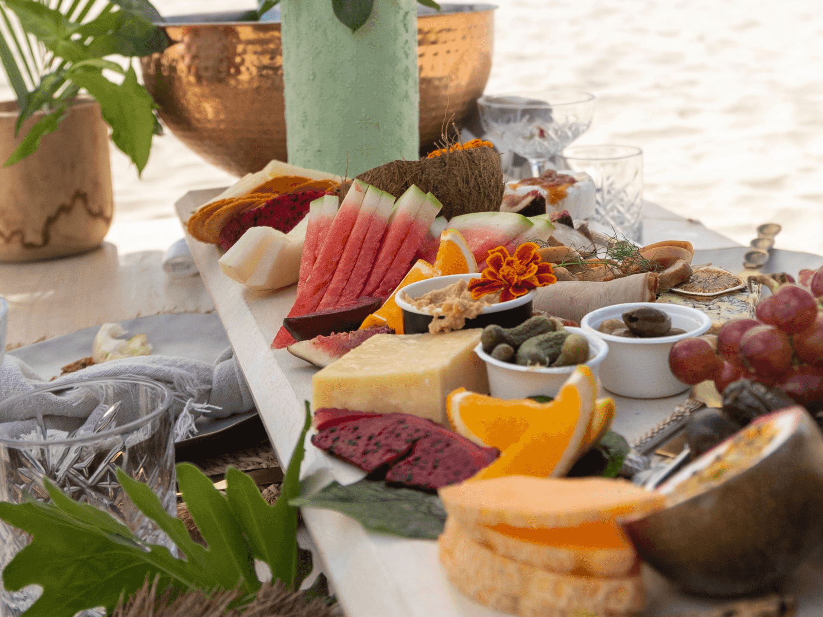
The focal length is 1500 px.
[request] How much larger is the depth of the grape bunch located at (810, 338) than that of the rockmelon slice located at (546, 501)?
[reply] roughly 12 centimetres
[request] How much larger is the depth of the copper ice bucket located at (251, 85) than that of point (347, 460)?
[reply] roughly 60 centimetres
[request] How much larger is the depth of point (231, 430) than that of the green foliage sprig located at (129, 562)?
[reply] roughly 21 centimetres
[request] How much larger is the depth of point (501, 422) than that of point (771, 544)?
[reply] roughly 13 centimetres
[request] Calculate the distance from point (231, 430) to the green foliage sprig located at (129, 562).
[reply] roughly 22 centimetres
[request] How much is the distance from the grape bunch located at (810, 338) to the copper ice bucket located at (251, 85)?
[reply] roughly 75 centimetres
